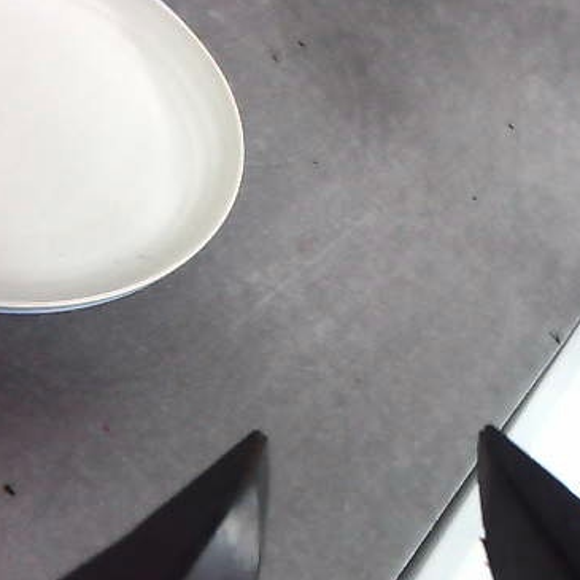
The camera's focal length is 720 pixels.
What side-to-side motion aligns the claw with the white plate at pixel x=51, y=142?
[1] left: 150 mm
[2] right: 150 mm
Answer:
1
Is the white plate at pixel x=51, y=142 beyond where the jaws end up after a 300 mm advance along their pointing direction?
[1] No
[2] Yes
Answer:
1
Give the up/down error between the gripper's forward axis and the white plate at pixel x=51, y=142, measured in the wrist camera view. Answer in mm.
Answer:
Up: 13 mm
